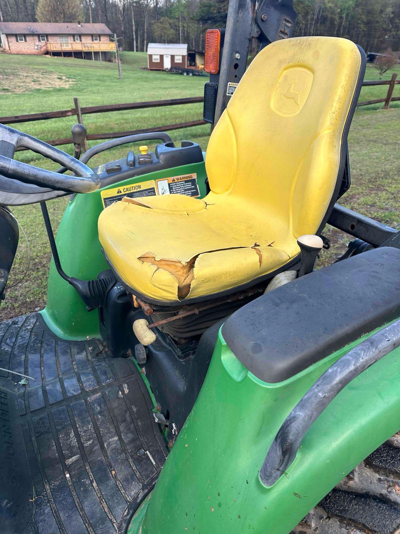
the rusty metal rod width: 1 cm.
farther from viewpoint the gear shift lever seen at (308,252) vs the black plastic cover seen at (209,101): The black plastic cover.
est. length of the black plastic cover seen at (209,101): 13 cm.
